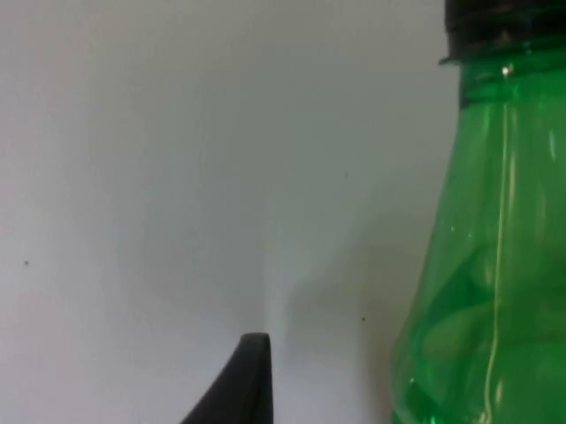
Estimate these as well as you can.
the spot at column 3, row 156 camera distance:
12.5 cm.
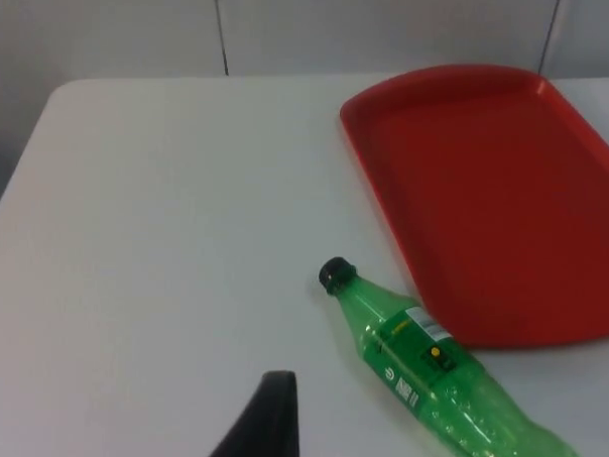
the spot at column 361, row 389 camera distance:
46.8 cm.
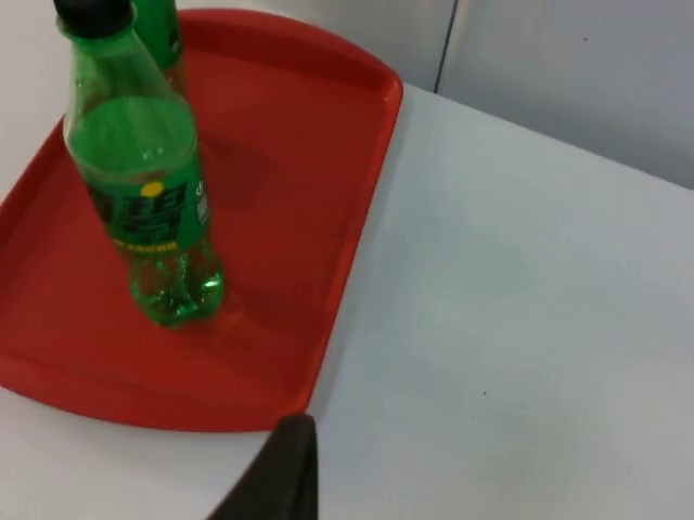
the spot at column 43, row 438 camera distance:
41.5 cm.
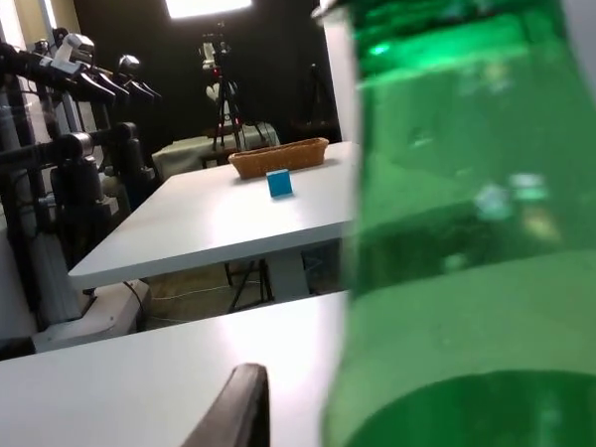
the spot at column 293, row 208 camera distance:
114.5 cm.
